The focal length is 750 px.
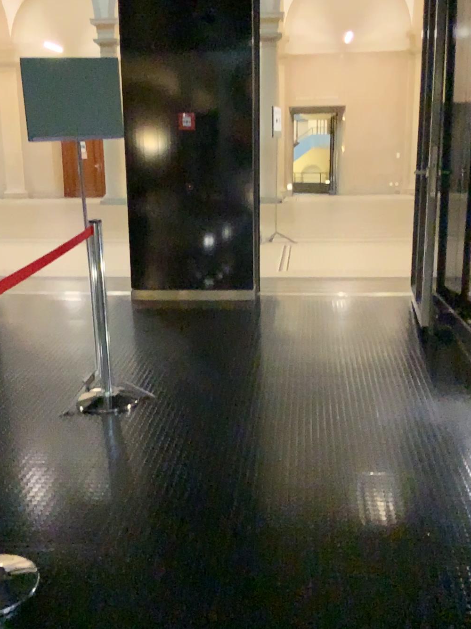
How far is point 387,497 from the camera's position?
3.10 meters

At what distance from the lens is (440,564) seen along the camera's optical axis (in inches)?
102

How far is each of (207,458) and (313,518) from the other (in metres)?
0.64

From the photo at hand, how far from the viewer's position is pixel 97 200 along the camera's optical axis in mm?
3988

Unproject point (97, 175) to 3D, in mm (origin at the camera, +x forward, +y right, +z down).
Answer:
(3950, -725, -731)

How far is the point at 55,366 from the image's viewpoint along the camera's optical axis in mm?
4167

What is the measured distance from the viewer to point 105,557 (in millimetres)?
2680

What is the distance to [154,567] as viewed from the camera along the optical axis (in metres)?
2.63

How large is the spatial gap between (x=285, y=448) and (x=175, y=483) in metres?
0.62

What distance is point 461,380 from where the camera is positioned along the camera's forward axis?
4156mm

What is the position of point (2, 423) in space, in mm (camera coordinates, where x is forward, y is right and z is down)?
(3717, -1161, 541)

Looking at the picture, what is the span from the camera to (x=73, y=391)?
13.5 feet

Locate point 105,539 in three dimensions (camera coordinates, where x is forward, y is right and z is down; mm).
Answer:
(2782, -487, 840)

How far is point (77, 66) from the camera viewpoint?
3.85 m

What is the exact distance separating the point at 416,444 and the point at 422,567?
1016mm
